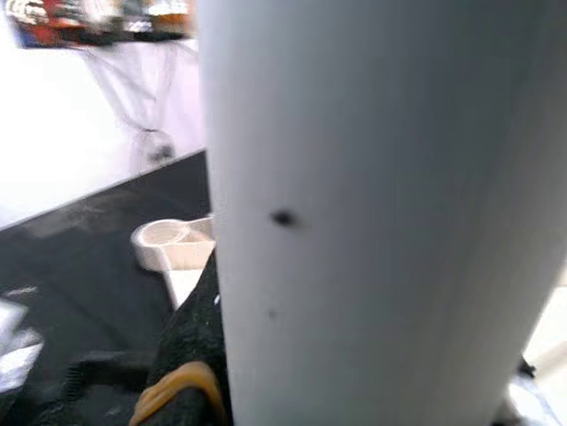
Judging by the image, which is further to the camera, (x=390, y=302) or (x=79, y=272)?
(x=79, y=272)

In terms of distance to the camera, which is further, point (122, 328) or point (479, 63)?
point (122, 328)

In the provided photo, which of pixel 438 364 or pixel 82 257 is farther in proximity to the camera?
pixel 82 257

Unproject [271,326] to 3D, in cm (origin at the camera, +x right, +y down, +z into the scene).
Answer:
(-0.2, 1.9, 5.7)

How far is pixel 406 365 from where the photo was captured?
54 millimetres

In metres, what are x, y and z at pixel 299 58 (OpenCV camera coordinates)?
(0.002, -0.018, 0.042)

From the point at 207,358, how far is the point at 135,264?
340 mm

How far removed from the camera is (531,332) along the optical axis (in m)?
0.06

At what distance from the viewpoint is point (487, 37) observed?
0.04m

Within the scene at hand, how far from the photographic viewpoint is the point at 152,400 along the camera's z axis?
60mm

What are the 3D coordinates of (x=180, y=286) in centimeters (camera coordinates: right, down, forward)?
(-10.4, 7.5, 34.6)

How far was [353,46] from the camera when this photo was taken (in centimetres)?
3.9

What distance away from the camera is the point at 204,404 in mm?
61

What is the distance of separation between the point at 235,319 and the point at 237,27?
0.05 meters

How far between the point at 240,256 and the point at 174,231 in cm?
38.1

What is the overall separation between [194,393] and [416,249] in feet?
0.15

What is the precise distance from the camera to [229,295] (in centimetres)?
6.2

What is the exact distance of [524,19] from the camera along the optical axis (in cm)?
3.8

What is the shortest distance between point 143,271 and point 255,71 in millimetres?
362

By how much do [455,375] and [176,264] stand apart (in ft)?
1.13

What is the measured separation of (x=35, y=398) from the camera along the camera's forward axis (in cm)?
24.7

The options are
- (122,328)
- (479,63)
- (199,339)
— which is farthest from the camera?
(122,328)

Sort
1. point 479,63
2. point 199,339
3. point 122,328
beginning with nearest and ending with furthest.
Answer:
1. point 479,63
2. point 199,339
3. point 122,328
